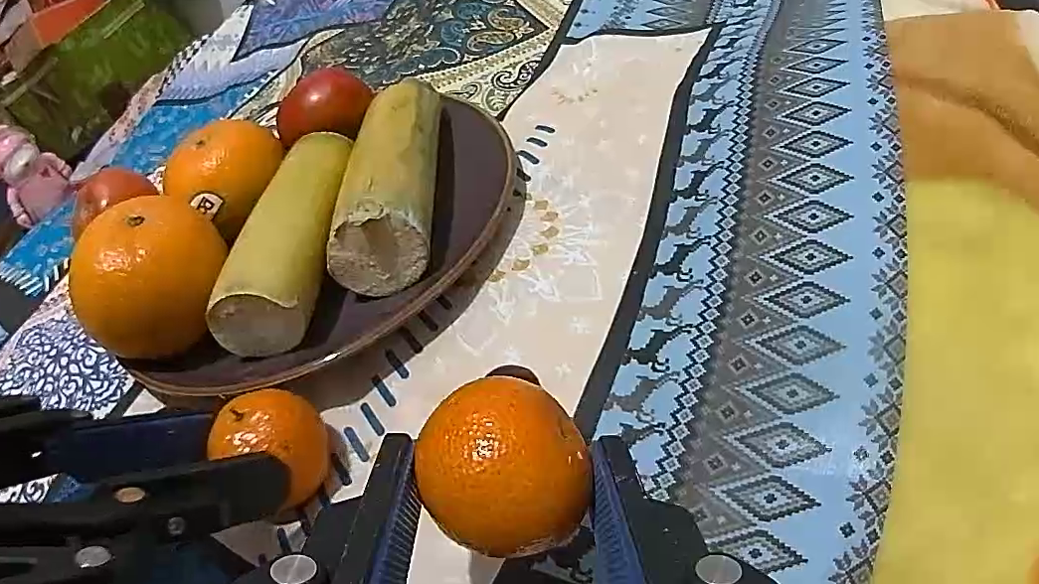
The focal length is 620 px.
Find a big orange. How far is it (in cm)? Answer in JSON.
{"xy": [502, 457], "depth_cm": 10.1}
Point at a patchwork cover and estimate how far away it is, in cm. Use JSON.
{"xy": [751, 255], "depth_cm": 17.5}
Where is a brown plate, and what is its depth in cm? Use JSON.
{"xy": [474, 184], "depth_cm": 23.9}
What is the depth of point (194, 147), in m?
0.250
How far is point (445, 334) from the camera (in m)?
0.204
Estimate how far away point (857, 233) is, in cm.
15.8
